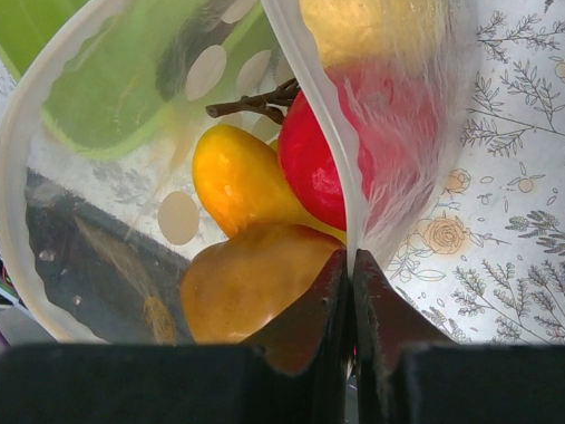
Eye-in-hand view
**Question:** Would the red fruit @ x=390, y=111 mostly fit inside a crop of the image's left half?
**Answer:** no

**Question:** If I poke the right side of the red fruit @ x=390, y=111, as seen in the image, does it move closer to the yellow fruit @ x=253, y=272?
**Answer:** yes

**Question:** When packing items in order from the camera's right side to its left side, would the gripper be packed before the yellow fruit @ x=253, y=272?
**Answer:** yes

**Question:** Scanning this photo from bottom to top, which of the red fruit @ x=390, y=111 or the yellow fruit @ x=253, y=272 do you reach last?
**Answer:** the red fruit

